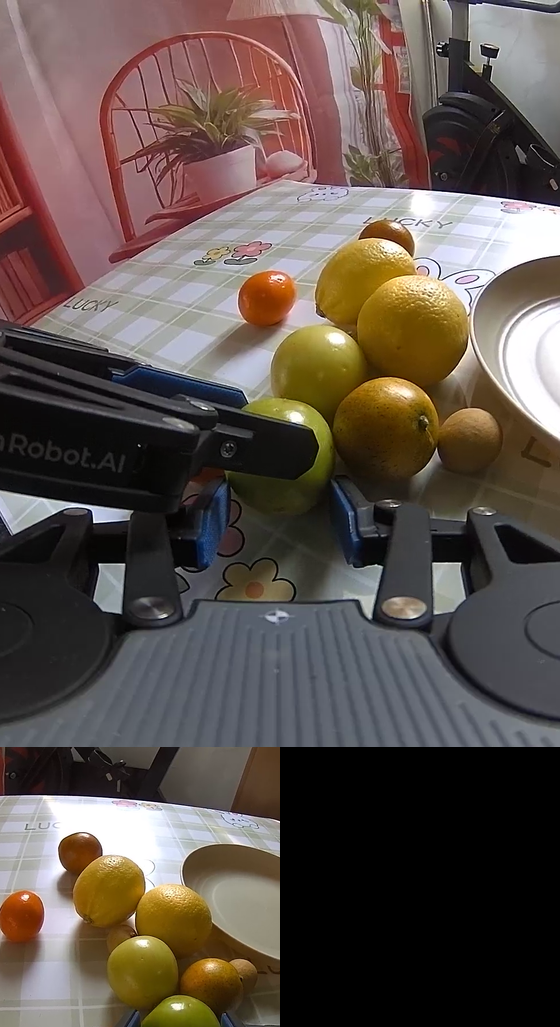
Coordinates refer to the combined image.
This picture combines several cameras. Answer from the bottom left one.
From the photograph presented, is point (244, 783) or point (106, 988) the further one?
point (244, 783)

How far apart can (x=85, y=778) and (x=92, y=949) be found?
3.359ft

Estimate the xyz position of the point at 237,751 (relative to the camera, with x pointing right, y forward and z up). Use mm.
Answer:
(394, 1202, 603)

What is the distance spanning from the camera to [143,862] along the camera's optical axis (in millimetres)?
348

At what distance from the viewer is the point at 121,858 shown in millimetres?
245

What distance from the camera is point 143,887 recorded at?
0.245m

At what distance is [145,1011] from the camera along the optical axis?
18.0 cm

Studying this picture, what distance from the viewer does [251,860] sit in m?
0.363

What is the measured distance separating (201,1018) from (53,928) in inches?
5.80

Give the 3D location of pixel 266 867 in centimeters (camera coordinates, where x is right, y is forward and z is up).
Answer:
(15.5, 36.2, 2.8)

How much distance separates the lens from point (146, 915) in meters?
0.215

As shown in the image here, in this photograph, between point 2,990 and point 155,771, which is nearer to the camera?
point 2,990

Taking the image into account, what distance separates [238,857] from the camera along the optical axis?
360mm

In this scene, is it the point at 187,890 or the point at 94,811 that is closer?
the point at 187,890

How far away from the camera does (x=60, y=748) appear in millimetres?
1059

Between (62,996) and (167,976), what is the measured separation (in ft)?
0.242

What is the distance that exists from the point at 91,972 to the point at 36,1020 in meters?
0.055
